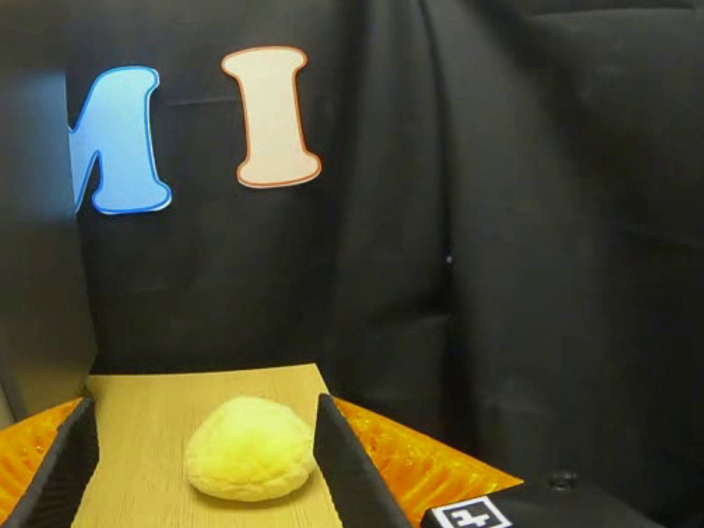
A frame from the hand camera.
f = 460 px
how far is pixel (0, 366) from pixel (27, 289) in real life
Measure in inches.
4.4 inches

Next: pixel (504, 151) or pixel (0, 366), which is closer to the camera?
Pixel (0, 366)

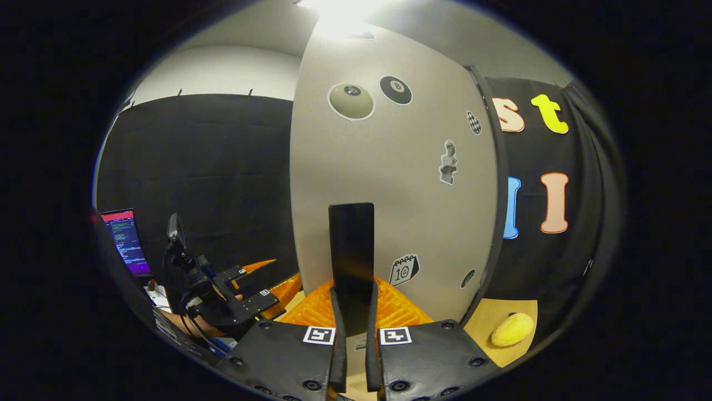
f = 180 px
how far is pixel (322, 121) from the grey cabinet door at (389, 184) in real life
Measure in inches.
3.3 inches

Next: pixel (303, 305) or the grey cabinet door at (389, 184), which is closer to the camera?
Pixel (303, 305)

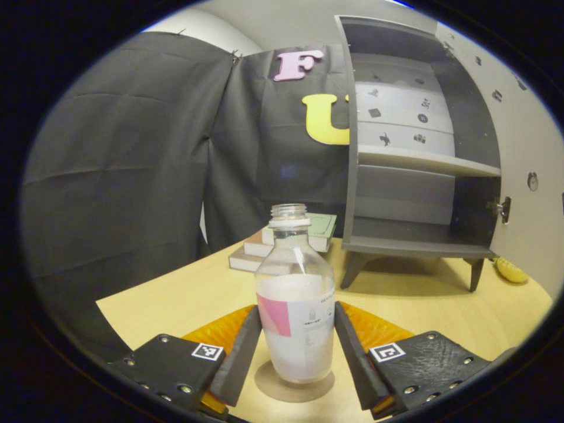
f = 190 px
how far is pixel (390, 214) from the bottle at (294, 308) in real life
Measure in inches.
22.8 inches

Next: the grey cabinet at (410, 153) or the bottle at (294, 308), which is closer to the camera?
The bottle

